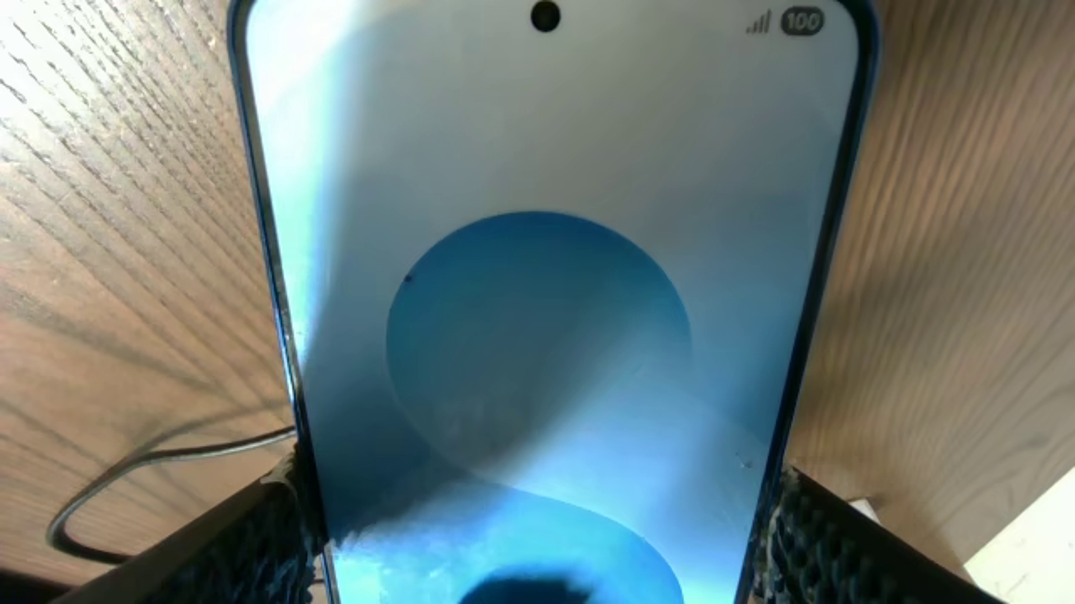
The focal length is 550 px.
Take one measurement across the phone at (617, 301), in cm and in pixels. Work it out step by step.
True span ≈ 7.8 cm
Edge pixels: (274, 301), (818, 301)
Apparent span = 818 − 274 = 544 px
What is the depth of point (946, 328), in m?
0.280
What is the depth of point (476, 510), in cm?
9.2
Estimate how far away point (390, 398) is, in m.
0.085
